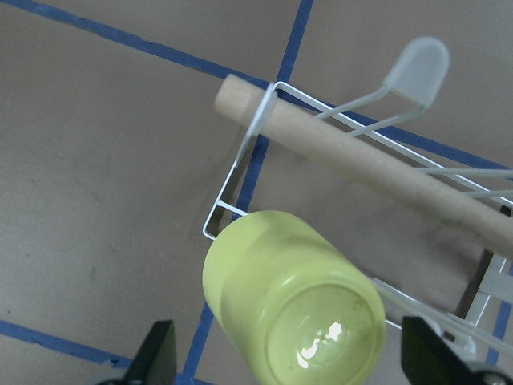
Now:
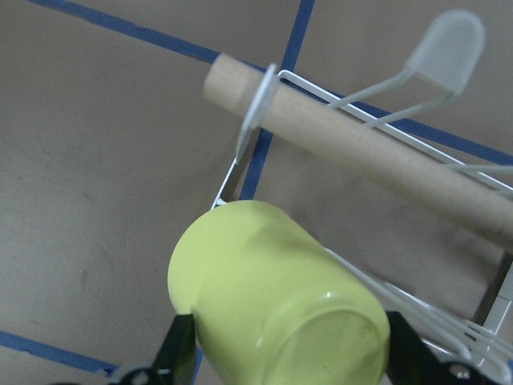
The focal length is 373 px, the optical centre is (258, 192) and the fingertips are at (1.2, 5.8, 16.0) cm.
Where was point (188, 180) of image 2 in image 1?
[191, 182]
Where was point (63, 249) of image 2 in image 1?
[74, 247]
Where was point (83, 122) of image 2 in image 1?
[93, 128]
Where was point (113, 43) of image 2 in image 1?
[121, 56]
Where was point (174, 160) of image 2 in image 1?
[177, 164]
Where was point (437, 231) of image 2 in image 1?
[421, 231]
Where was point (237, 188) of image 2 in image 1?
[236, 190]
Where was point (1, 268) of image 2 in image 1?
[15, 264]
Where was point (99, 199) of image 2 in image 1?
[108, 200]
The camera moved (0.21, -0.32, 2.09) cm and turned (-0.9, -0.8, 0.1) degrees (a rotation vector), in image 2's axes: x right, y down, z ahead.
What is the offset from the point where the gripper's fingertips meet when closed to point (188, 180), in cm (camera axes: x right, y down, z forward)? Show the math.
Match in image 1: (191, 182)
Lens distortion: small
Corrected for the turn = (191, 182) rotated by (0.9, 0.8, -0.1) degrees = (196, 176)
Disparity in x = 196 - 188 = 8 px, too small to triangulate
Estimated depth ~ 26.9 cm
Right of the camera = (x - centre x) * depth / focal length = (188 - 258) * 26.9 / 373 = -5.0 cm
Down from the camera = (y - centre y) * depth / focal length = (180 - 192) * 26.9 / 373 = -0.9 cm
From the fingertips = (right, down, depth) - fingertips = (-5.0, -0.9, 26.9) - (1.2, 5.8, 16.0) = (-6.2, -6.7, 10.9) cm
Between the fingers? no
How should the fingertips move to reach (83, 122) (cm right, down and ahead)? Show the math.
Match in image 1: (93, 128)
Lens distortion: small
Corrected for the turn = (93, 128) rotated by (0.9, 0.8, -0.1) degrees = (99, 123)
Disparity in x = 99 - 83 = 16 px
Pixels from centre = 99 - 258 = -159 px
Depth = (focal length * move right - pixels from centre * move ahead) / disparity = (373 * 0.21 - (-159) * 2.09) / 16 = (78.33 - (-332.31)) / 16 = 410.64 / 16 = 25.7 cm
Right of the camera = (x - centre x) * depth / focal length = (83 - 258) * 25.7 / 373 = -12.1 cm
Down from the camera = (y - centre y) * depth / focal length = (122 - 192) * 25.7 / 373 = -4.8 cm
From the fingertips = (right, down, depth) - fingertips = (-12.1, -4.8, 25.7) - (1.2, 5.8, 16.0) = (-13.3, -10.6, 9.7) cm
Between the fingers? no
